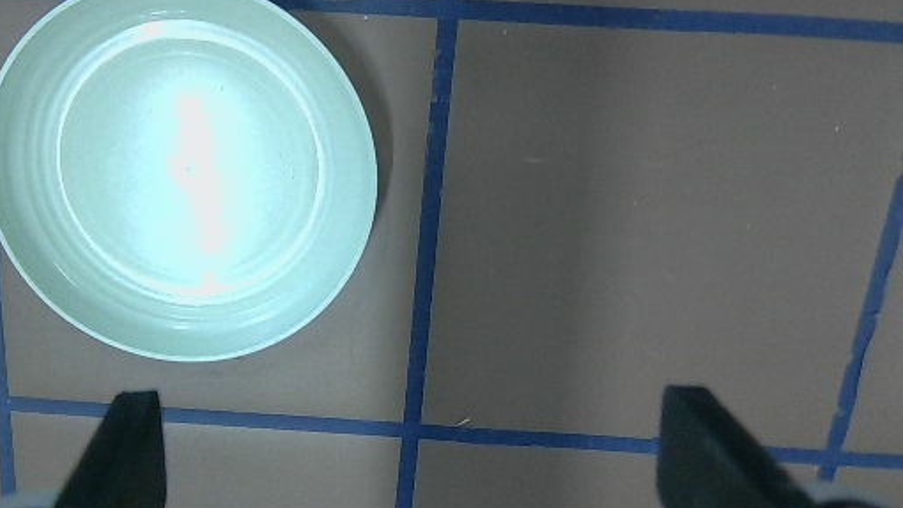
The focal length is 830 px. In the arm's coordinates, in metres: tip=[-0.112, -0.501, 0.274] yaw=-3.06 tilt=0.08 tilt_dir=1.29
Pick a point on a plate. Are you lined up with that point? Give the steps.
Plate: at (181, 154)
Where the gripper would land: (398, 133)
Offset right in the picture ≈ -0.110 m
Offset up in the picture ≈ -0.008 m
Picture right, in the arm's axes = (cos(yaw), sin(yaw)) = (cos(-3.06), sin(-3.06)) = (-0.997, -0.082)
Picture up, in the arm's axes = (-sin(yaw), cos(yaw)) = (0.082, -0.997)
Move = offset right × picture right + offset up × picture up = -0.110 × (-0.997, -0.082) + (-0.008) × (0.082, -0.997) = (0.109, 0.017) m
Goal = tip + move = (-0.112, -0.501) + (0.109, 0.017) = (-0.003, -0.484) m
Length of the move = √(0.109² + 0.017²) = 0.110 m
Lined up (within 0.02 m)? 0.110 ≥ 0.02, so no
